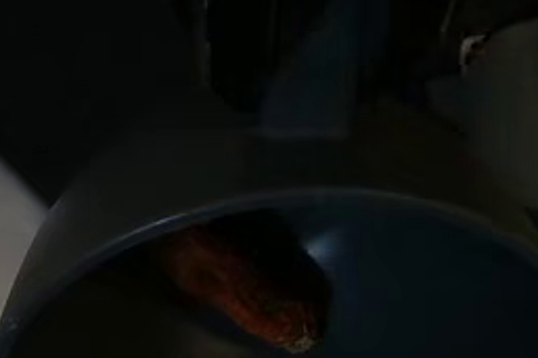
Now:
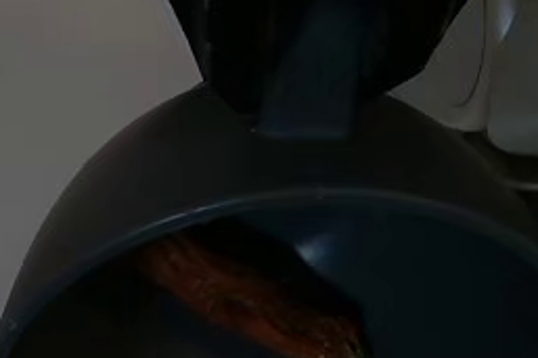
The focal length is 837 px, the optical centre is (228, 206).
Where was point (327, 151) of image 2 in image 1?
on the gripper
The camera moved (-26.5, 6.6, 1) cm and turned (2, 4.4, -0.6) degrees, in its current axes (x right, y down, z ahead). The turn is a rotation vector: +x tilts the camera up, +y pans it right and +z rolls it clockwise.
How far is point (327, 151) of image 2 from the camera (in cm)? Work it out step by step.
Same point in image 1: it moves with the camera, so can't triangulate
Depth by eye ≈ 9.8 cm
